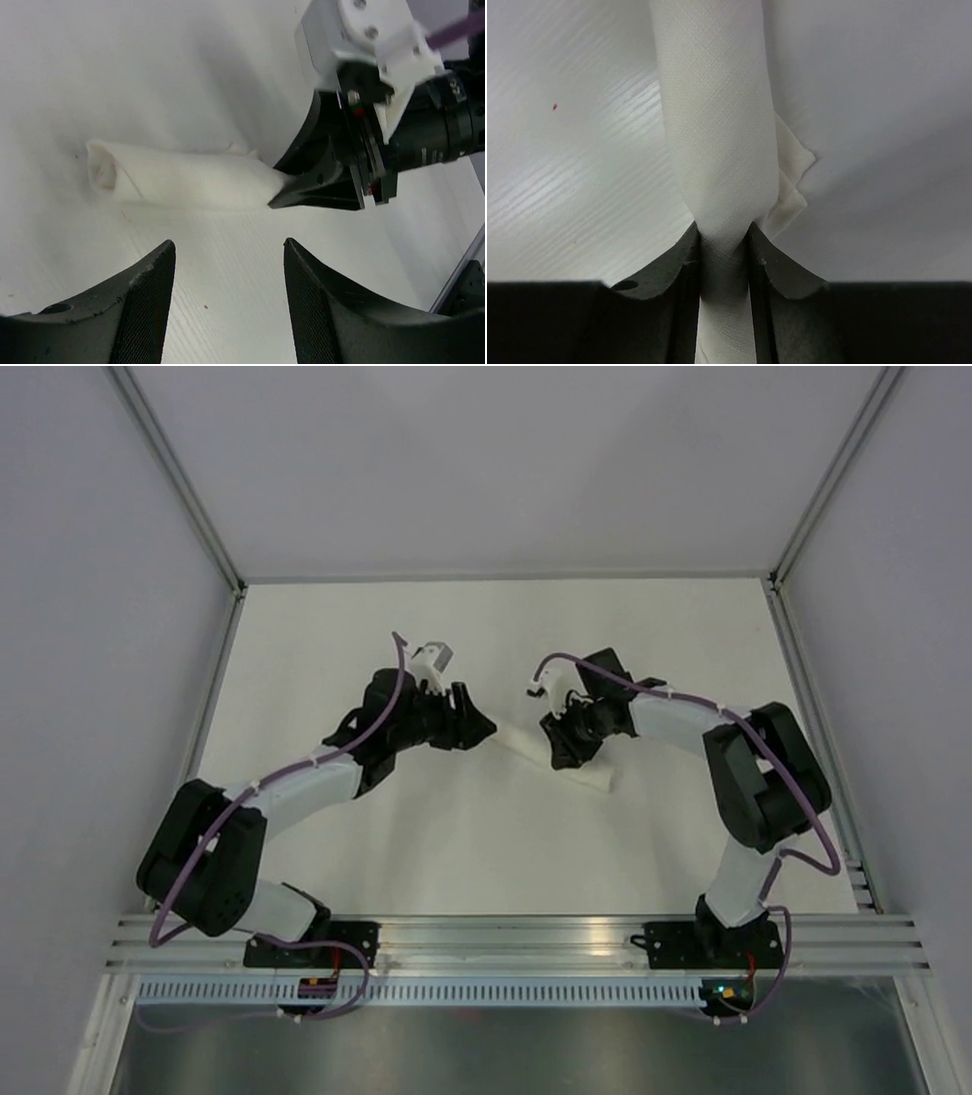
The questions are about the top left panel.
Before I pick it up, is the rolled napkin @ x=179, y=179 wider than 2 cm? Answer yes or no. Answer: yes
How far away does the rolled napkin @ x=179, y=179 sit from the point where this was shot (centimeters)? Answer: approx. 24.9 cm
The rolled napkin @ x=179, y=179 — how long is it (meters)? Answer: approx. 0.156 m
